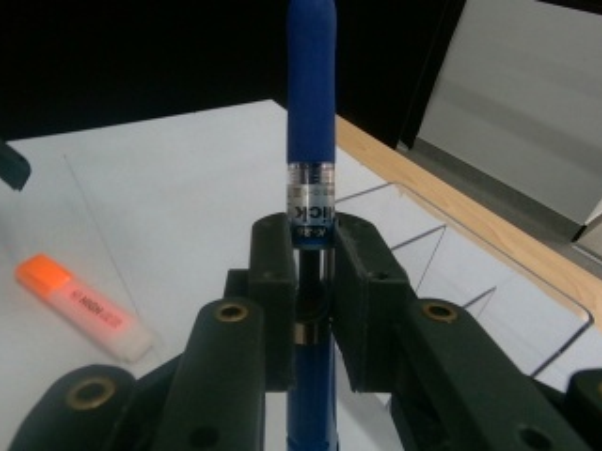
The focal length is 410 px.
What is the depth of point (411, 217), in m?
0.41
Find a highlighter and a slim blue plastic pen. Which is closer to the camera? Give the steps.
Highlighter: at (100, 318), depth ≈ 26.4 cm
Slim blue plastic pen: at (305, 145), depth ≈ 9.6 cm
Compare the depths: 9.6 < 26.4
Answer: slim blue plastic pen
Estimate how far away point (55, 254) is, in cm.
32.4
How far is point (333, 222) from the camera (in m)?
0.10
